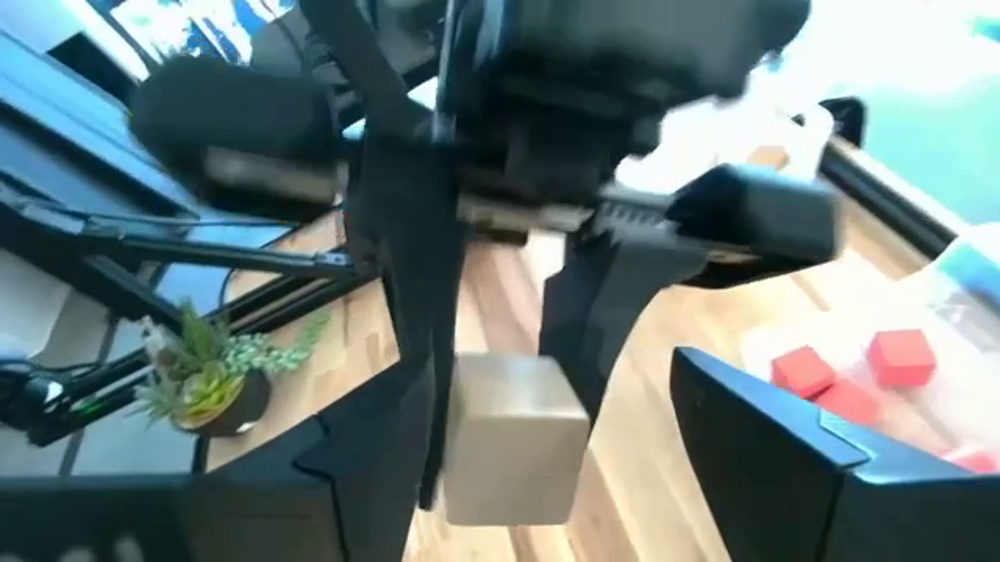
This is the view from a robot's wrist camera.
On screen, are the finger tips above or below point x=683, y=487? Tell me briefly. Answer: The finger tips appear above point x=683, y=487 in the picture.
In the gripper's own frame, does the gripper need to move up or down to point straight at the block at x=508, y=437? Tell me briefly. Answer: It's down in the gripper's frame.
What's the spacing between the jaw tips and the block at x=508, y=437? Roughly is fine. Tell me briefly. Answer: 26mm.
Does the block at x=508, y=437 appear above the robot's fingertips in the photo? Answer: No.
